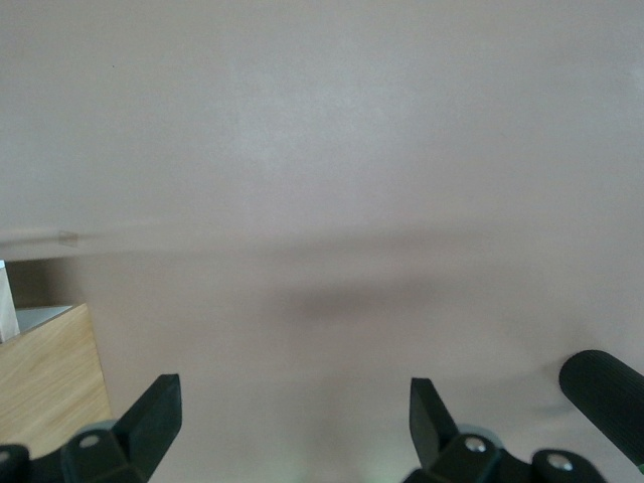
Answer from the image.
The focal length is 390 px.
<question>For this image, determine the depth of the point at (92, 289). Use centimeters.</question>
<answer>59.9</answer>
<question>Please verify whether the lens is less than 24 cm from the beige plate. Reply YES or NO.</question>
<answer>not in view</answer>
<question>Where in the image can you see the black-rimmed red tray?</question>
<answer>not in frame</answer>
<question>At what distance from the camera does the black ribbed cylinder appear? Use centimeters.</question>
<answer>52.6</answer>
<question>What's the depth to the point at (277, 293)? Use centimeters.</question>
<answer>59.4</answer>
